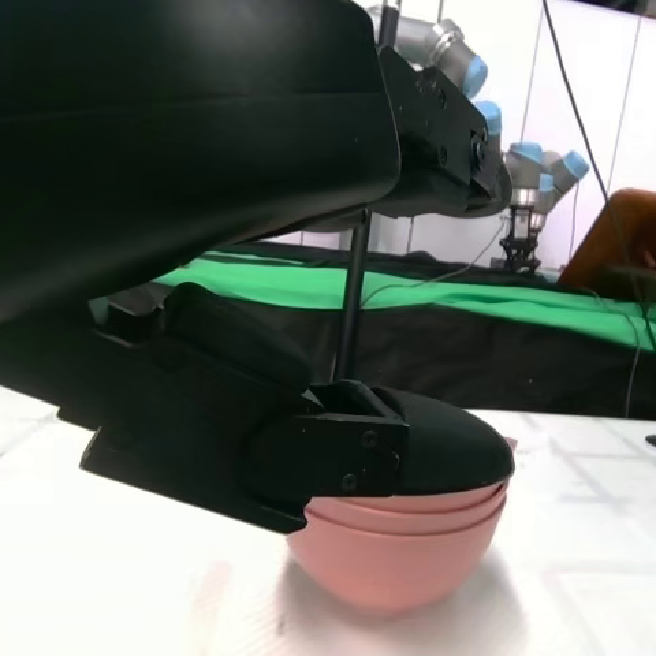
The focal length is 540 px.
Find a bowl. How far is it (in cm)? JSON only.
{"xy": [383, 574], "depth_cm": 23.2}
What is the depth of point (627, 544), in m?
0.353
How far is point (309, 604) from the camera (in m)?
0.262
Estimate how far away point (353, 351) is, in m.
0.797
